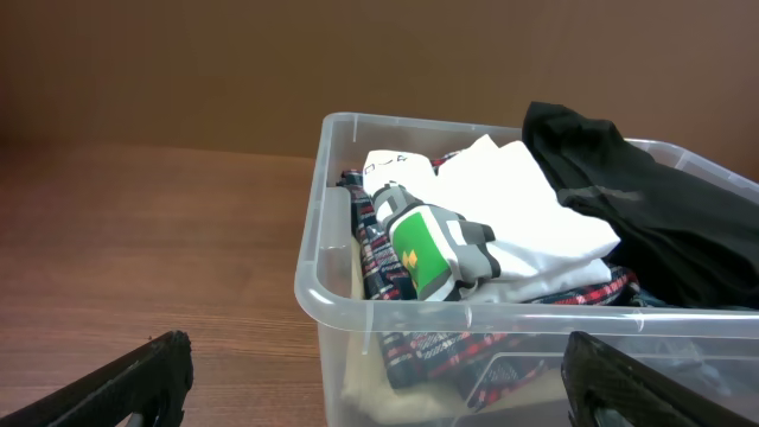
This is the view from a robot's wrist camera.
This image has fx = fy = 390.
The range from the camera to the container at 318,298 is 16 centimeters.
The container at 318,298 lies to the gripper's left.
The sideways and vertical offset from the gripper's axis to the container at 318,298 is 3 centimeters left and 3 centimeters down.
